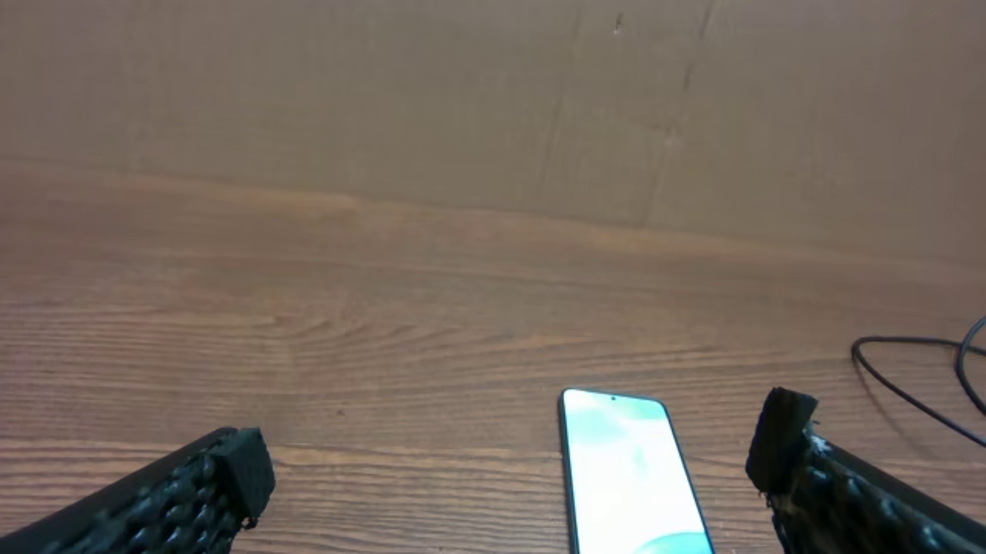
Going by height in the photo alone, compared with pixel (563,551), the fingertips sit higher.
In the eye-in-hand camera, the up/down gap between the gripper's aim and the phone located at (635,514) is 16.5cm down.
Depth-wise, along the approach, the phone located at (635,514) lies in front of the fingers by 11.8cm.
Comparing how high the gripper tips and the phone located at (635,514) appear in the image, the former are higher.
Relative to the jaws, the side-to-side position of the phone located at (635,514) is 7.8cm right.
